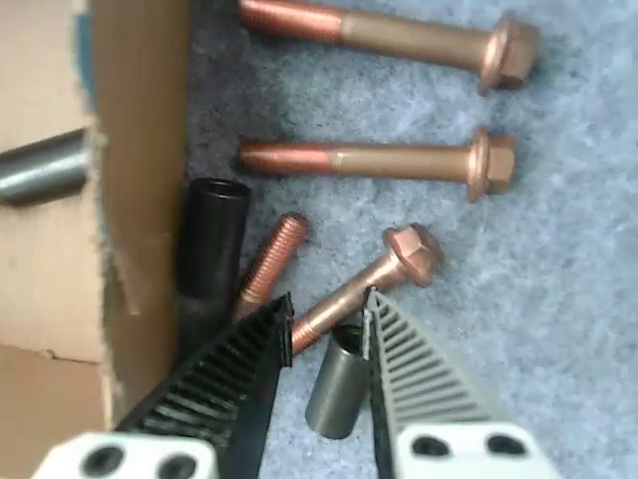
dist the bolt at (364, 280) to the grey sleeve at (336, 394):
3.8 cm
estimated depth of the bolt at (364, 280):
13.9 cm
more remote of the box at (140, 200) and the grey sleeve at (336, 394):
The grey sleeve
